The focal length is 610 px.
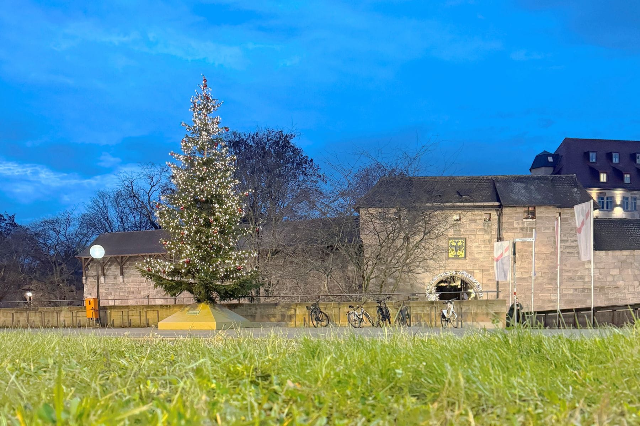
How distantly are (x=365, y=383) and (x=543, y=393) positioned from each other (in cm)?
112

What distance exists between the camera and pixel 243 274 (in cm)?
1939

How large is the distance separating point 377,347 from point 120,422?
2.87m

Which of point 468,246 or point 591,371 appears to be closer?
point 591,371

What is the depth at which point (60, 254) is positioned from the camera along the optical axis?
53.9m

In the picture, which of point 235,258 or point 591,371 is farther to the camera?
point 235,258

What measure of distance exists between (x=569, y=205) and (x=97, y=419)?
38.0 m

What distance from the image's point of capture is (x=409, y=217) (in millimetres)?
28328

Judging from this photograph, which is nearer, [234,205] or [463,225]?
[234,205]

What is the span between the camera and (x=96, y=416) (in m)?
2.84

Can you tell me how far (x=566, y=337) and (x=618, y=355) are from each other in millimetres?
1980

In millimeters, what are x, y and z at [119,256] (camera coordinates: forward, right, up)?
(44781, -14755, -3208)

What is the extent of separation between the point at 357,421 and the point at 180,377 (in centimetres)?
164

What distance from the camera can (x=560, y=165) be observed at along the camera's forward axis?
70312 mm

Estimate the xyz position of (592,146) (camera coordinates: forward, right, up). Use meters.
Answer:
(71.81, 32.23, 7.83)

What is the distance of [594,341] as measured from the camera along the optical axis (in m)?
5.40

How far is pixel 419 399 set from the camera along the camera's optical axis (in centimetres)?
389

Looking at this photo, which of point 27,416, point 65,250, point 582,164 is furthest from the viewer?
point 582,164

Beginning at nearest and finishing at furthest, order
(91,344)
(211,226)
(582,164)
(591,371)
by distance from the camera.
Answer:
(591,371)
(91,344)
(211,226)
(582,164)

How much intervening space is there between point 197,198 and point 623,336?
15.7 meters

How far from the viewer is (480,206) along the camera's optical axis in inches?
1449

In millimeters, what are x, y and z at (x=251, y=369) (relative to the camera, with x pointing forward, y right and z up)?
(4352, -492, -1118)

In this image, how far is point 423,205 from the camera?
28781 mm
